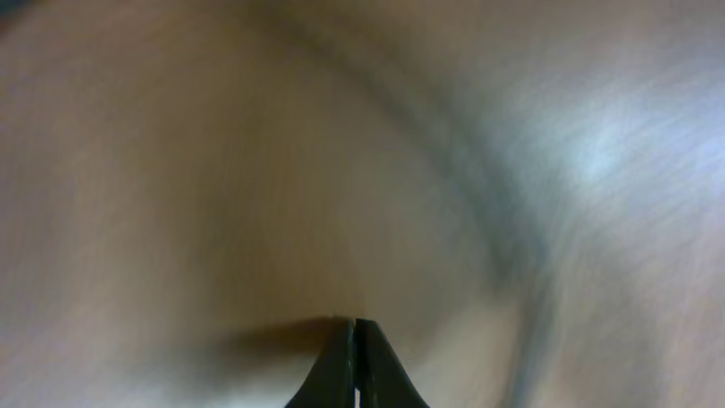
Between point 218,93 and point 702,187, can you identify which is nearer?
point 218,93

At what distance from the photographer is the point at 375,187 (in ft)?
0.33

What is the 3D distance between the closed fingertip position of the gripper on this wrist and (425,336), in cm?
2.1

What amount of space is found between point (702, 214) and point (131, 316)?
6.75 inches

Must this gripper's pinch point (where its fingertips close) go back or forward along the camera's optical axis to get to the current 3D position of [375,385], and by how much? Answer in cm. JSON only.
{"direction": "back", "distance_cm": 3.4}

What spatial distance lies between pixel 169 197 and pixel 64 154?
2.5 centimetres

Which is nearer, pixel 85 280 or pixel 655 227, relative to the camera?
pixel 85 280

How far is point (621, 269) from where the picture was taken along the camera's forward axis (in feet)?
0.38

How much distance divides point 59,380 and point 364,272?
7.8cm

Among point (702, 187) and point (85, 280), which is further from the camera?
point (702, 187)

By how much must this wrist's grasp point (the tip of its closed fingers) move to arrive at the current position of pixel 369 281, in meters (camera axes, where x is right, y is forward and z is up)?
(0.003, 0.005, 0.013)

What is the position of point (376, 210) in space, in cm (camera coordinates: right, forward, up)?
(0.5, 9.9, -0.2)

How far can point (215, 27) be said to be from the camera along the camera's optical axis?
0.09 m

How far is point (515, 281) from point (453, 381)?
34 mm

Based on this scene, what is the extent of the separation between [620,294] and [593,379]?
1.10 inches

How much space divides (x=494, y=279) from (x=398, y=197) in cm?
3.8

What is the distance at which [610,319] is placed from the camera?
11.4 cm

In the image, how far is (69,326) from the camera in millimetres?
87

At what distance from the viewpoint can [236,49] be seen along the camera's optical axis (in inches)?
3.58

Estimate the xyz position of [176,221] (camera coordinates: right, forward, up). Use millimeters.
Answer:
(-45, 90, -5)

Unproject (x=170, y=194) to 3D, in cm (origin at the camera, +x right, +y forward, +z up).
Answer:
(-4.6, 9.0, 0.2)

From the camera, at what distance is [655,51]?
11.3cm

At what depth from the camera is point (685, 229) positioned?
11.7cm

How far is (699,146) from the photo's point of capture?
11.7cm

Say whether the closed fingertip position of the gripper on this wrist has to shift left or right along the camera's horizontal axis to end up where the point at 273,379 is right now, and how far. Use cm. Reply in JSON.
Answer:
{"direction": "left", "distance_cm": 2.2}
